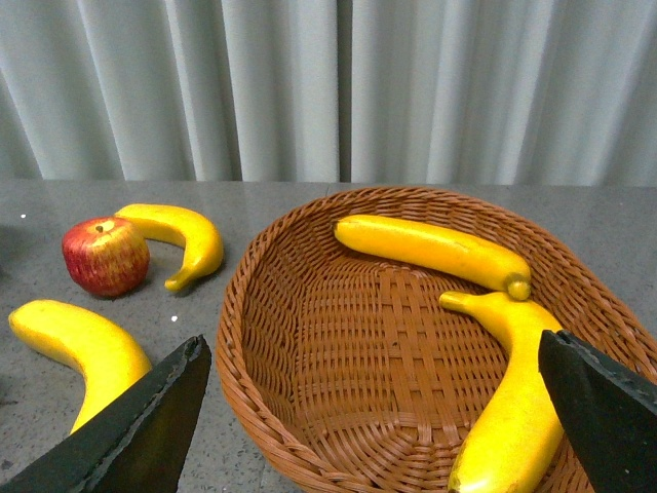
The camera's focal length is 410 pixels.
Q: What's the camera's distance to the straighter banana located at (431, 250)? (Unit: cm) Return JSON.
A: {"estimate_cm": 37.0}
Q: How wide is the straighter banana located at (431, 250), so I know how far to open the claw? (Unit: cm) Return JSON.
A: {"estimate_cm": 4.0}
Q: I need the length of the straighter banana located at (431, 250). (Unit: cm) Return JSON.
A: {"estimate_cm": 17.6}
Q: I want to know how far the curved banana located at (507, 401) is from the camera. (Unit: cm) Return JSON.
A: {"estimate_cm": 22.5}
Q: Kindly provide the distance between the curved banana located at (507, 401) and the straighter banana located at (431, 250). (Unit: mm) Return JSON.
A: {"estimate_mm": 168}
